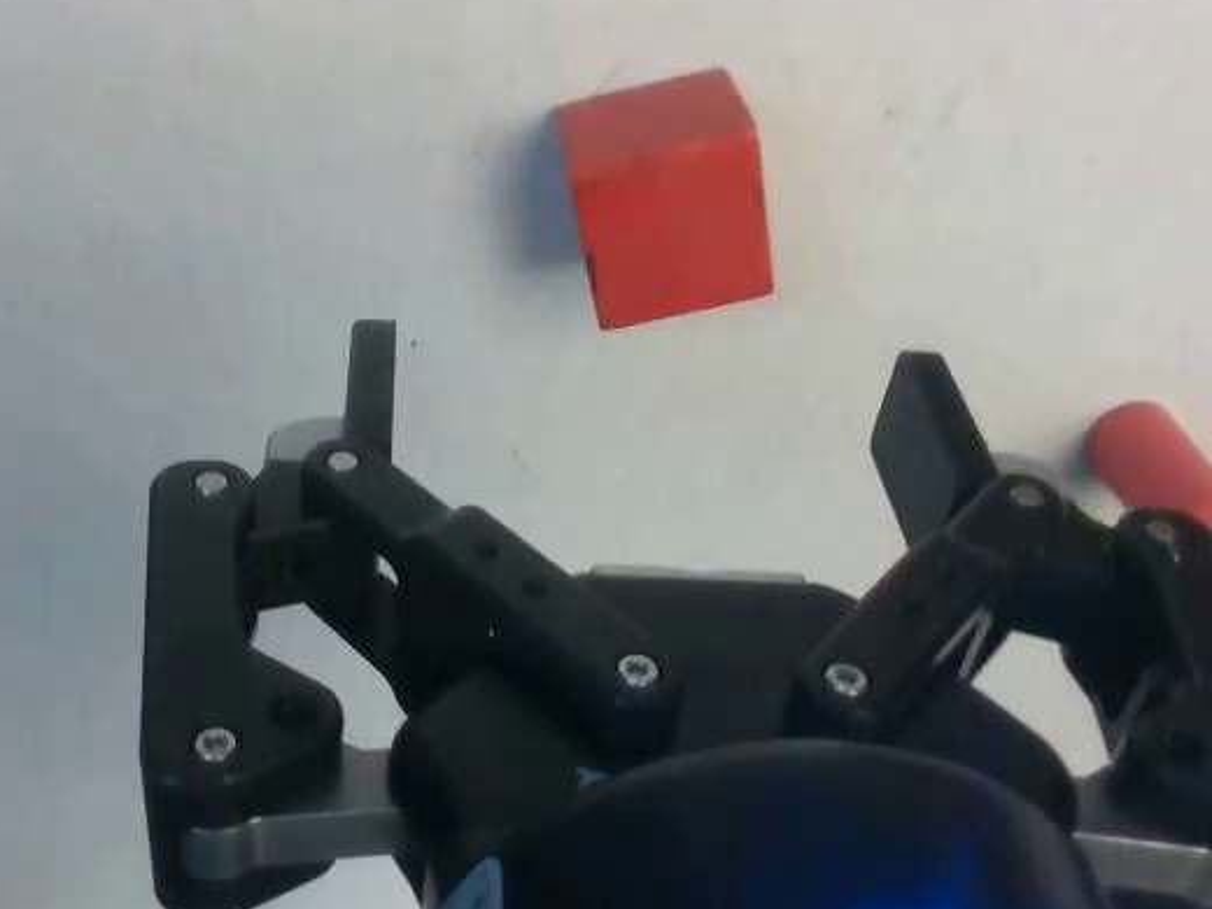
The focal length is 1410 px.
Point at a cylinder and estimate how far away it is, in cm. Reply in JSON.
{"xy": [1145, 460], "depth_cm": 45.4}
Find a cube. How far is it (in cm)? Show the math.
Location: (660, 196)
Edges: (648, 86), (693, 310)
Apparent size = √((693 - 648)² + (310 - 86)²) = 228 px
Actual size ≈ 6.5 cm
Distance from the camera = focal length × actual size / apparent size = 1410 × 6.5 / 228 = 40.2 cm
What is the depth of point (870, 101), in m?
0.409
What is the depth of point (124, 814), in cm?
57.3
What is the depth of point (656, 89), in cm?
39.8
